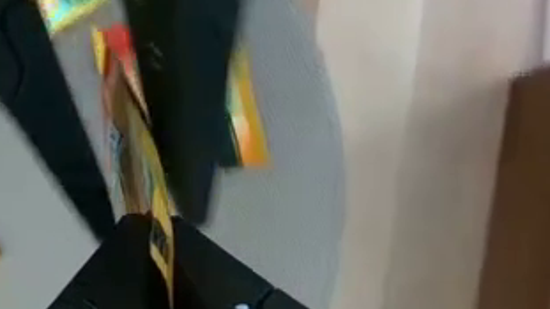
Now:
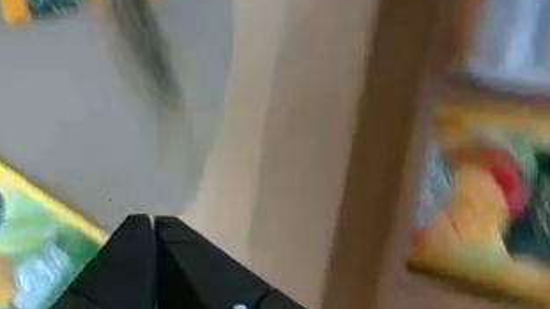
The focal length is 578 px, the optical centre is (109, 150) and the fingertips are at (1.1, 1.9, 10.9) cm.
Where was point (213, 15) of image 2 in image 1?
[322, 196]
